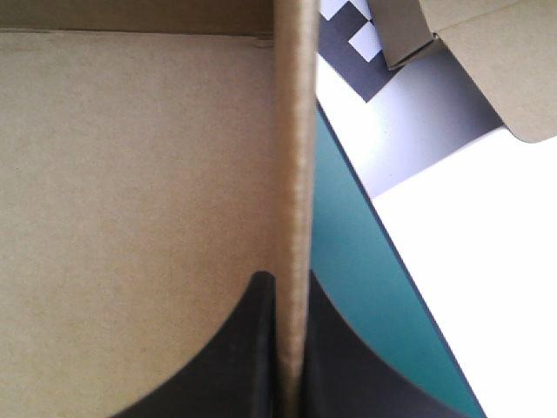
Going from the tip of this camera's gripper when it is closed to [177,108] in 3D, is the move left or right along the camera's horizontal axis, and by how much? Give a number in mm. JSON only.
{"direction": "left", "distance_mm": 45}

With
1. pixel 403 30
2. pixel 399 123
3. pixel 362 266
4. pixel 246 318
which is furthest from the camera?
pixel 399 123

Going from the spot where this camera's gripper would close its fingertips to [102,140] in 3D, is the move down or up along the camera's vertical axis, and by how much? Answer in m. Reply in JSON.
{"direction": "up", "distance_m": 0.053}

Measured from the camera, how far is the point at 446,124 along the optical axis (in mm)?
309

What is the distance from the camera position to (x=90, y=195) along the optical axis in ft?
0.628

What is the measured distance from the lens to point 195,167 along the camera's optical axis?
0.188 metres

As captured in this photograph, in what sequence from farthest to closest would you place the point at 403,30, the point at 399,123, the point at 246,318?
the point at 399,123
the point at 403,30
the point at 246,318

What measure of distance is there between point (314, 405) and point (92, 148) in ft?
0.531

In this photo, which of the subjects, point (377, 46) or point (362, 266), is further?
point (377, 46)

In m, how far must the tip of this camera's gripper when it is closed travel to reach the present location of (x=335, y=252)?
0.066

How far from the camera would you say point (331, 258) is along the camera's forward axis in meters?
0.184

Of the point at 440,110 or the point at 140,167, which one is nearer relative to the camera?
the point at 140,167

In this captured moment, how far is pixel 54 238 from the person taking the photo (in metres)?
0.193

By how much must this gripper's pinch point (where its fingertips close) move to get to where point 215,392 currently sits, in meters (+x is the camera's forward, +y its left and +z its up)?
(-0.057, 0.011, 0.001)

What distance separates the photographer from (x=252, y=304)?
9.8cm

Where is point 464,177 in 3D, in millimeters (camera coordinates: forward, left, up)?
(293, -127, 8)

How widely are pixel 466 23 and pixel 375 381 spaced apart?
0.229m

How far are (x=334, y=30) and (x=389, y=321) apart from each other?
0.668ft

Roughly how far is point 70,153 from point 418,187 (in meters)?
0.214

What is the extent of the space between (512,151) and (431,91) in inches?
2.66

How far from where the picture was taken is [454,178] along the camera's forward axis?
0.963ft

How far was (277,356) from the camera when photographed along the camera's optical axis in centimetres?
8.8

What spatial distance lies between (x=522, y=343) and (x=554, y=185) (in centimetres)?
10.9

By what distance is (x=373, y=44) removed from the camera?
30.4 centimetres

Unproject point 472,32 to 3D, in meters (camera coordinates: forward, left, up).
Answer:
(0.240, -0.108, 0.086)

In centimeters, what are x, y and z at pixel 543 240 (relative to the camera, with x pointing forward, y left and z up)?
(29.2, -17.9, -3.5)

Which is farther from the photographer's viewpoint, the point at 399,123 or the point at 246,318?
the point at 399,123
